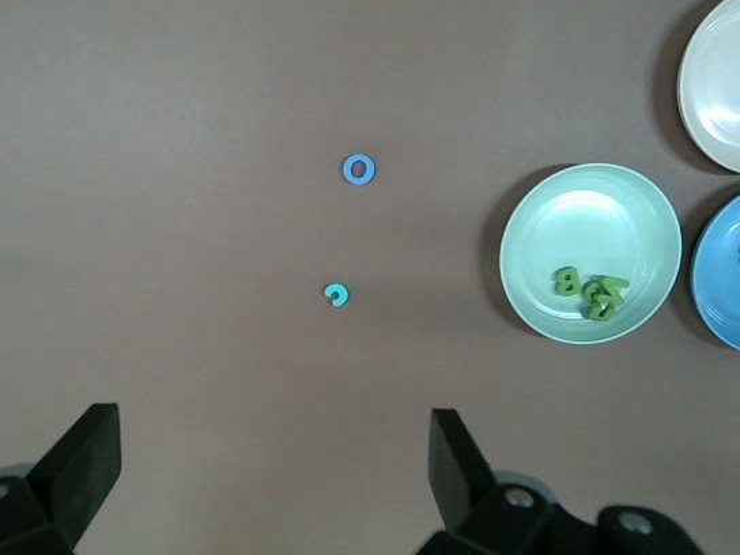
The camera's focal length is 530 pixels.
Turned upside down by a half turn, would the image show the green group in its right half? no
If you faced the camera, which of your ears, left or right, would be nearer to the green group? left
